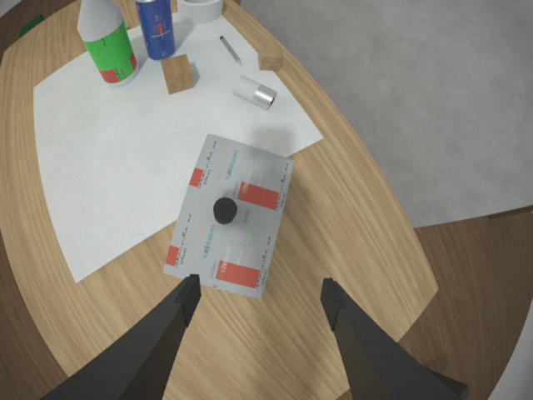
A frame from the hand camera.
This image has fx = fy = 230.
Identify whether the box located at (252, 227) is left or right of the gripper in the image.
Left
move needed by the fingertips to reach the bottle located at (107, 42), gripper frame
Left: 21.1 centimeters, up: 24.0 centimeters, forward: 13.4 centimeters
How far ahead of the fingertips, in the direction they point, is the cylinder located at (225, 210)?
~12.3 centimeters
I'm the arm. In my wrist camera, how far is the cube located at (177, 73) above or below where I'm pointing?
Up: 19.5 centimeters
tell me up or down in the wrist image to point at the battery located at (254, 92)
Up
